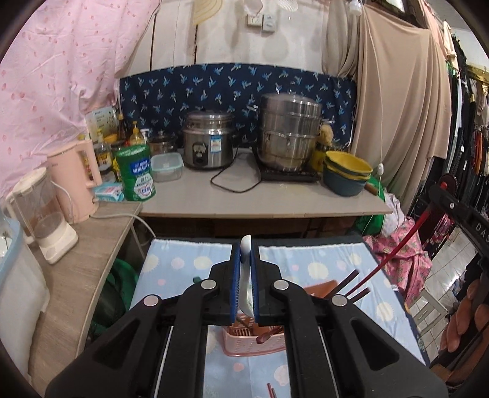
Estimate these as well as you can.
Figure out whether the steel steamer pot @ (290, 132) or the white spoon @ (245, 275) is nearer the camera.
the white spoon

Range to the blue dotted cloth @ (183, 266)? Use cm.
42.2 cm

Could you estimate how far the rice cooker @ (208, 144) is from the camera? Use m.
0.771 m

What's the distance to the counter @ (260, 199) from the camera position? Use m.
0.685 m

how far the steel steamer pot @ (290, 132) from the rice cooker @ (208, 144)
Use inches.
13.7 in

